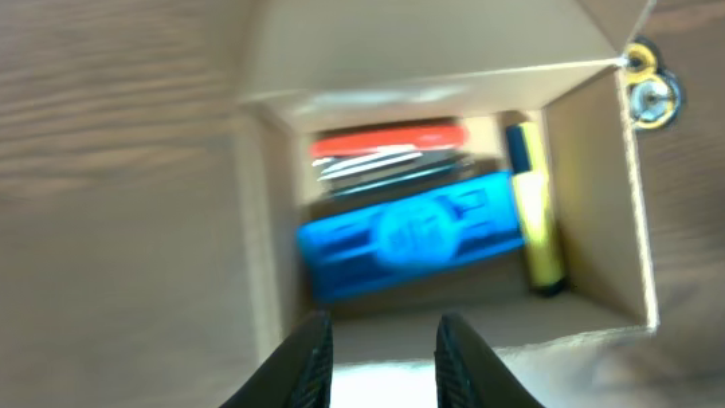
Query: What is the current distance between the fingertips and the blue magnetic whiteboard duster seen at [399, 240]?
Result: 187 millimetres.
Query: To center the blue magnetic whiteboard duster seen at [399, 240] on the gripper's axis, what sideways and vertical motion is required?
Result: Right by 12 millimetres / down by 87 millimetres.
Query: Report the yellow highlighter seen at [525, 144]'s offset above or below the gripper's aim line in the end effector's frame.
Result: Down by 35 millimetres.
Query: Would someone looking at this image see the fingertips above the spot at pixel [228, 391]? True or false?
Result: True.
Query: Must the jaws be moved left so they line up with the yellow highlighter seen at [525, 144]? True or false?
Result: False.
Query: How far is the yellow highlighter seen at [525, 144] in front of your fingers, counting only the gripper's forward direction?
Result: 203 millimetres.
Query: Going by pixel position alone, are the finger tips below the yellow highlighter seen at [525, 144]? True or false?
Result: True.
